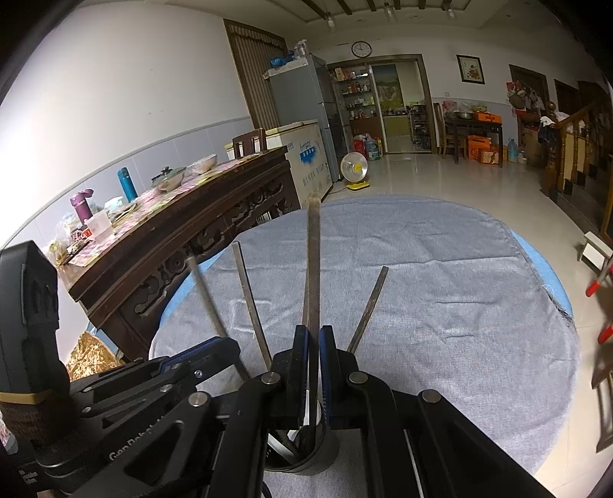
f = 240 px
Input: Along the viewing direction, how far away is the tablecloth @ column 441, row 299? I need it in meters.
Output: 0.340 meters
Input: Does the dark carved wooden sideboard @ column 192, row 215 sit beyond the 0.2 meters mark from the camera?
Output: yes
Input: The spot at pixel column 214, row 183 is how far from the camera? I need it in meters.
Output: 0.631 meters
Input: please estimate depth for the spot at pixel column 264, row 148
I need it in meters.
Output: 1.312 meters
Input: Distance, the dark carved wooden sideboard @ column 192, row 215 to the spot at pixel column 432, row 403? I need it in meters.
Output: 0.661 meters
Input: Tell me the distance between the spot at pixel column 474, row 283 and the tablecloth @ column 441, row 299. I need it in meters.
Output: 0.081 meters
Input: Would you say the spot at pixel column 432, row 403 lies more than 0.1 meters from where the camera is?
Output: no
